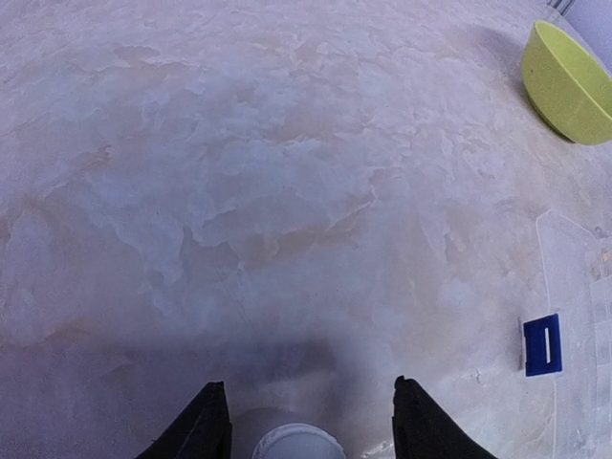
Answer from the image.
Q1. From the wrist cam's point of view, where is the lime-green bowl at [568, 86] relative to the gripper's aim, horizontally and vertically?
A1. 0.17 metres right, 0.10 metres up

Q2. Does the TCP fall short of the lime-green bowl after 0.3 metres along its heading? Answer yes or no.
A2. No

